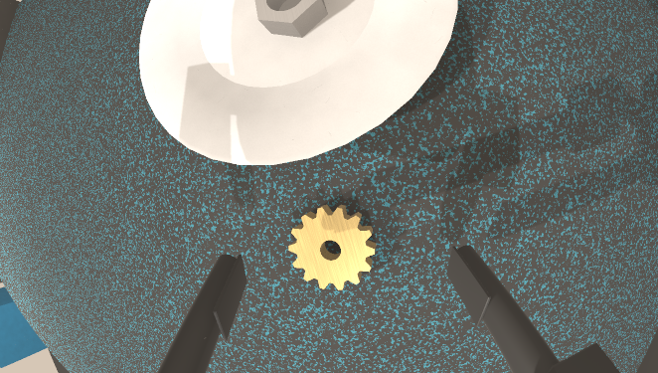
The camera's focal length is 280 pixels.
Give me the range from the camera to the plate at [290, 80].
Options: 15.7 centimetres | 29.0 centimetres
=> 15.7 centimetres
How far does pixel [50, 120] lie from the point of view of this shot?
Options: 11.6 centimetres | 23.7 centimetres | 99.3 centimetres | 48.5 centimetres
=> 23.7 centimetres
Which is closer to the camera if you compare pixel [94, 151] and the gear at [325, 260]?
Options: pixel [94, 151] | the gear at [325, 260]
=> the gear at [325, 260]
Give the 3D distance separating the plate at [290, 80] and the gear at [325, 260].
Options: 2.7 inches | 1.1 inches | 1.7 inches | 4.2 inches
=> 4.2 inches
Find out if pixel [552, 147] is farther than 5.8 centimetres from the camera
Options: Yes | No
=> Yes
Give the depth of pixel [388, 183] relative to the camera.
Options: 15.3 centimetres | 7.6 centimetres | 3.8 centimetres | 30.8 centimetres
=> 15.3 centimetres
